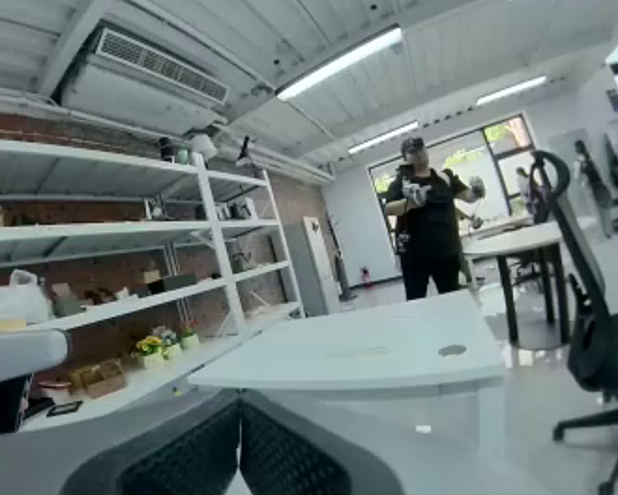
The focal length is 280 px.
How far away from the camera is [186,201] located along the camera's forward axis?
2.573 metres

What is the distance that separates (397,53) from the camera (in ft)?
9.539

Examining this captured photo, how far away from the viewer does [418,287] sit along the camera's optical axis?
92.76 inches

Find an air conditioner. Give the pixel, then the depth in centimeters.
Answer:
(143, 72), 169.6 centimeters

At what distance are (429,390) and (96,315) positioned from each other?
1.302 m

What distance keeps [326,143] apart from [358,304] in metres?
2.750

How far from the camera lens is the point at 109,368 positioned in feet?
3.859

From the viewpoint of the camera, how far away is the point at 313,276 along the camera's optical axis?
361.0 centimetres

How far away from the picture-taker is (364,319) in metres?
1.015

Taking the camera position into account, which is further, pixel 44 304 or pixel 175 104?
pixel 175 104

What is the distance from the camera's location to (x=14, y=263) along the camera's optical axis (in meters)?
1.090

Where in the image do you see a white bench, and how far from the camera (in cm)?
(386, 344), 73.0 cm

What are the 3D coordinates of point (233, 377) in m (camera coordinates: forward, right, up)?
(0.709, -0.196, -0.359)

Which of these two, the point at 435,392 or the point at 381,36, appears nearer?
the point at 435,392

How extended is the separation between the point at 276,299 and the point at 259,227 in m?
1.210

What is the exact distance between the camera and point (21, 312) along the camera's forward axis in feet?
2.452

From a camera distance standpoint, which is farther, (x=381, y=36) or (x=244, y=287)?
(x=244, y=287)

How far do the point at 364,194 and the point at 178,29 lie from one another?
16.604 ft

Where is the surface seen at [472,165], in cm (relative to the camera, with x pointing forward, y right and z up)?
(560.4, 342.2, 165.0)
